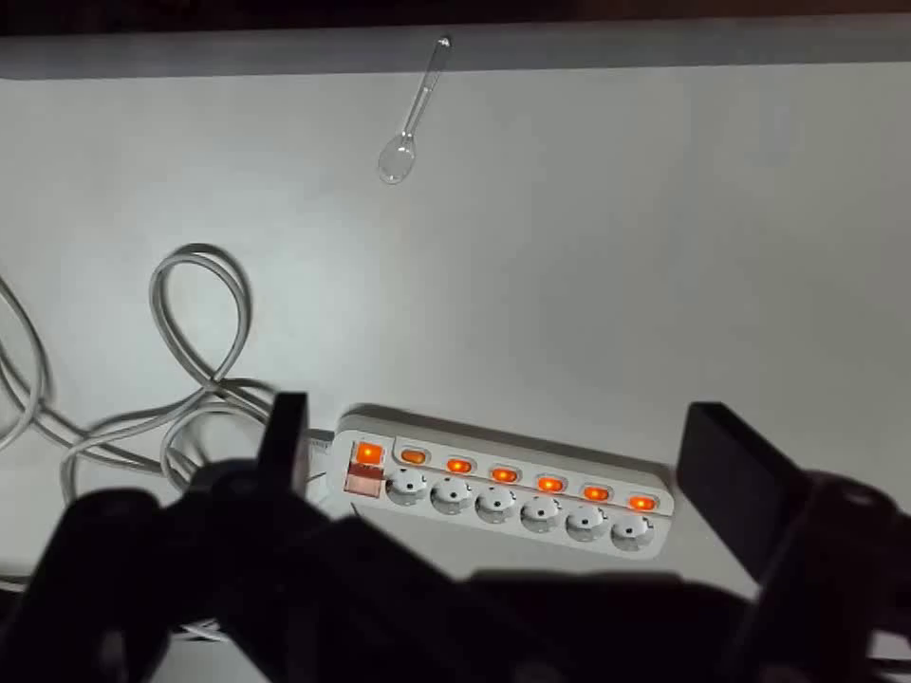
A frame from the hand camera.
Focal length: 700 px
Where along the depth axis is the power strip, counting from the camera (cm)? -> 63.6 cm.
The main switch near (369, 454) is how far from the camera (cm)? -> 63.4 cm.
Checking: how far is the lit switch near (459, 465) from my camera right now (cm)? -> 63.1 cm.
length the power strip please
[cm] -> 31.9 cm.
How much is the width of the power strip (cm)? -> 9.2 cm.
